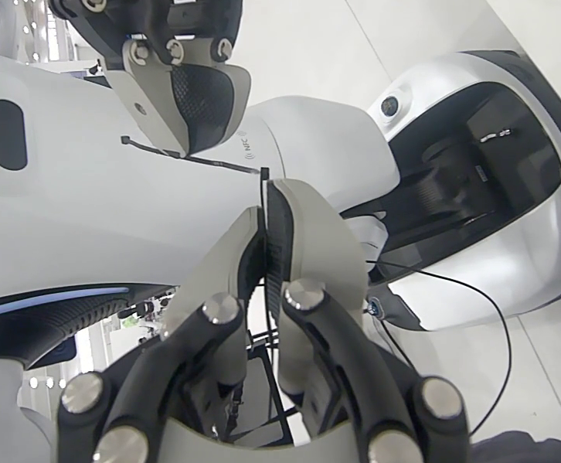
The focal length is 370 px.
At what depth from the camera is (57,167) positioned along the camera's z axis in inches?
11.07

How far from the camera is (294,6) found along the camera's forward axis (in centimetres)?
170.6

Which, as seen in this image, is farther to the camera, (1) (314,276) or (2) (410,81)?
(2) (410,81)

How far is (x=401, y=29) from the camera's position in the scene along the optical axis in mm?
1208

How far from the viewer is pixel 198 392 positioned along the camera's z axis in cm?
7.9

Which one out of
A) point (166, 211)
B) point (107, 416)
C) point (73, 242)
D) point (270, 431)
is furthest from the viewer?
point (270, 431)

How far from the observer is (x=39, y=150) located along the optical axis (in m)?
0.277

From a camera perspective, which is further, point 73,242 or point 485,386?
point 485,386

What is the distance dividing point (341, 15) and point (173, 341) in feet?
5.403

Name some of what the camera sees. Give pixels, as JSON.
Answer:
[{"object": "thin black plastic zip tie", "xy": [232, 167]}]

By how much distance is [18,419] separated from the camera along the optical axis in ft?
0.931

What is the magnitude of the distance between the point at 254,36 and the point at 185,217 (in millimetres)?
2093

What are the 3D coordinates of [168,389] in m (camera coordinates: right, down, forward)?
(-0.020, 0.030, 0.069)

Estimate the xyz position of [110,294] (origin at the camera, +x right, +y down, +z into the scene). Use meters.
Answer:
(-0.154, 0.060, 0.337)

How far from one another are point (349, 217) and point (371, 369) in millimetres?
427

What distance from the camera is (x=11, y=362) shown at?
0.292 meters

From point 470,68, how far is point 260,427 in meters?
1.568

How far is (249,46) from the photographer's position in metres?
2.182
